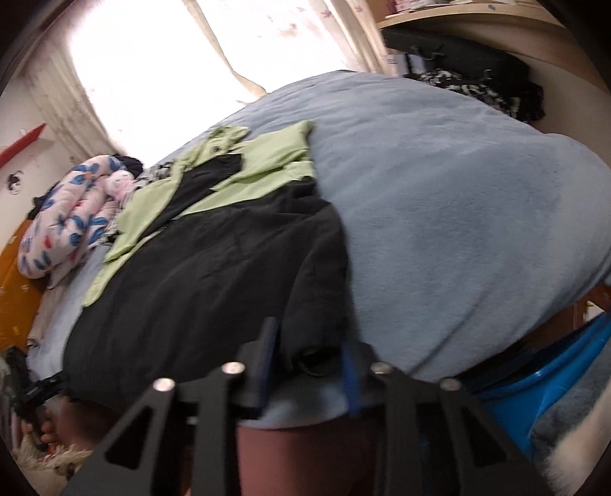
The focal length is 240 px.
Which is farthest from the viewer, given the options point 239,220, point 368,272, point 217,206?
point 217,206

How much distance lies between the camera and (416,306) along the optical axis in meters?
0.11

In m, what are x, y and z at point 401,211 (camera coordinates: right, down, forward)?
(0.070, -0.038, 0.161)

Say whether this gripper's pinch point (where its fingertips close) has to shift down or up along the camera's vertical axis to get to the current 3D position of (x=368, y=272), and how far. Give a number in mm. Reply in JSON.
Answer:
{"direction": "up", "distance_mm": 30}

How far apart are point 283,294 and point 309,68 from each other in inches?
57.65

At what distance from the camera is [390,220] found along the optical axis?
0.16 m

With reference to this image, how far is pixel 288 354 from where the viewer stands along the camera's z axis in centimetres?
10.5

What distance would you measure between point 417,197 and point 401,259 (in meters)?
0.06

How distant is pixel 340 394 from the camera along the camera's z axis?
0.340 ft

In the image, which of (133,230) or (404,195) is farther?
(133,230)

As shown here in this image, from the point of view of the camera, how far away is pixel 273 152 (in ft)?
1.19

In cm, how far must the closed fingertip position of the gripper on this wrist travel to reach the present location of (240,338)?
4.2

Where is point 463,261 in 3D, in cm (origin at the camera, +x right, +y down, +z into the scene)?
(8.9, -0.1, 11.1)

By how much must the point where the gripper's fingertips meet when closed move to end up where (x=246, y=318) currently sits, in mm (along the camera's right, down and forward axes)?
(-38, -2, 8)

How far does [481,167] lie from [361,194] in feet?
0.37

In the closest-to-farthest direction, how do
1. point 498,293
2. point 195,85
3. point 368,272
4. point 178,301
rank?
point 498,293 < point 368,272 < point 178,301 < point 195,85

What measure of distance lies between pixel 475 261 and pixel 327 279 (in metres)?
0.09

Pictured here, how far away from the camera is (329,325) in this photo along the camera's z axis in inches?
4.29

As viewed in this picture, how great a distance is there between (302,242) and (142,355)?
166 millimetres

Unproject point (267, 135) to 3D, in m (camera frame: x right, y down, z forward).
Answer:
(-0.092, -0.300, 0.487)

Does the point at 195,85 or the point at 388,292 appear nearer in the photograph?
the point at 388,292

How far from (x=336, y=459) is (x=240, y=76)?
61.45 inches

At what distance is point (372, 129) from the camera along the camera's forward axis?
305 mm

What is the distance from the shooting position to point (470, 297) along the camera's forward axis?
99 millimetres

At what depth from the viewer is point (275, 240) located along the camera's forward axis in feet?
0.54

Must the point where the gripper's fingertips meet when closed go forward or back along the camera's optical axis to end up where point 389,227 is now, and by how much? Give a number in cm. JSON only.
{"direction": "forward", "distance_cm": 2.6}

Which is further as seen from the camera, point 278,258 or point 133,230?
point 133,230
